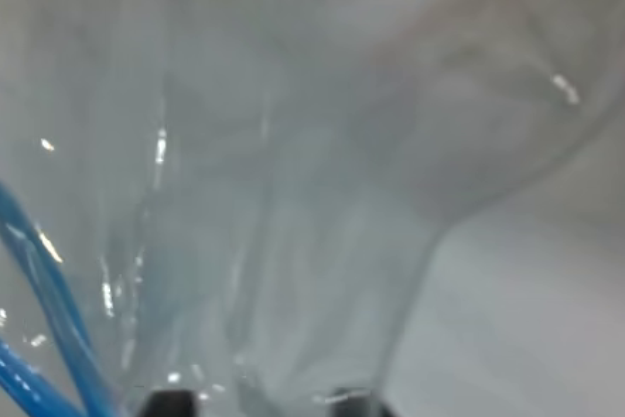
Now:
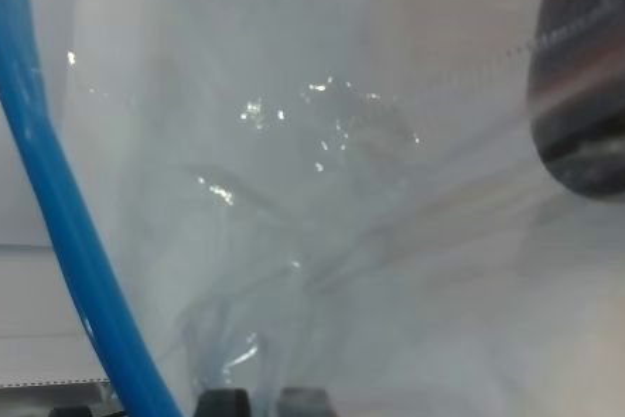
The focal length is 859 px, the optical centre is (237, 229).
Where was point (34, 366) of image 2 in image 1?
out of view
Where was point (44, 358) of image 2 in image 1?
out of view
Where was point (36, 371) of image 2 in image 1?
out of view
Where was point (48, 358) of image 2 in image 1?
out of view
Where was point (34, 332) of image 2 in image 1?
out of view
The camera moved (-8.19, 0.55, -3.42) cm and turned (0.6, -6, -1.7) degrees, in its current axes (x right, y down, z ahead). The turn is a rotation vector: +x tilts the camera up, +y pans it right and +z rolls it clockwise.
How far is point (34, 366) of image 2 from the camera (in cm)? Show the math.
Same point in image 1: out of view, so can't triangulate
Estimated depth ≈ 166.2 cm
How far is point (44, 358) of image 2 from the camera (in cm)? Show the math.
Same point in image 1: out of view, so can't triangulate
Estimated depth ≈ 165.7 cm
